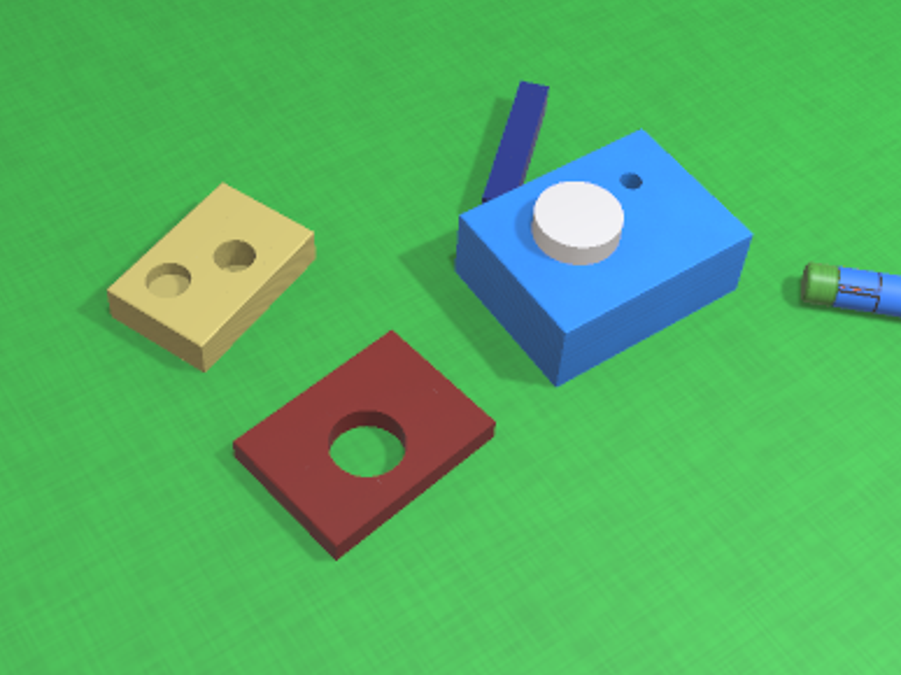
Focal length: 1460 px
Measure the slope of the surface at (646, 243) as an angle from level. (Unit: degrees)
0 degrees
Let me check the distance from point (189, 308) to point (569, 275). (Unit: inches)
5.0 inches
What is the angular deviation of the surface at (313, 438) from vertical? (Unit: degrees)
90 degrees
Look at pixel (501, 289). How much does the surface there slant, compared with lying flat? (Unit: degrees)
90 degrees
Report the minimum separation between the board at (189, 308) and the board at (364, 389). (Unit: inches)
1.3 inches
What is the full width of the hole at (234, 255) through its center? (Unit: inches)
0.6 inches
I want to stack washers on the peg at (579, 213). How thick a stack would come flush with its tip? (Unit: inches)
0.4 inches
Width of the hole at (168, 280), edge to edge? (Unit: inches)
0.6 inches
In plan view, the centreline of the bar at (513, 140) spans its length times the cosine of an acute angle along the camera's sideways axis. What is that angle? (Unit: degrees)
76 degrees
